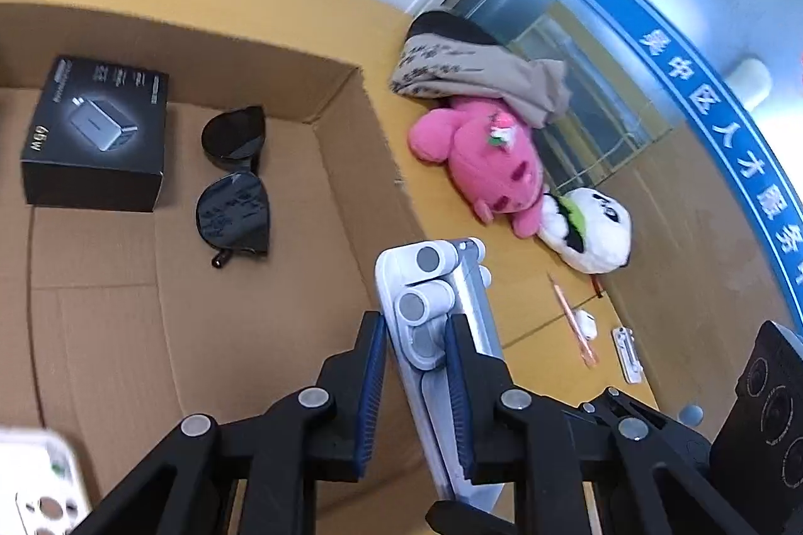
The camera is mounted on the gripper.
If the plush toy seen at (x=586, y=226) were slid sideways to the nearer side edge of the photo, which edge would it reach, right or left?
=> right
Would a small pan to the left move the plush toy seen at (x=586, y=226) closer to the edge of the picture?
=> yes
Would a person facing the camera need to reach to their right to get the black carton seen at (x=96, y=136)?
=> yes
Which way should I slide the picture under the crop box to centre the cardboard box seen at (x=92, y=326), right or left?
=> right
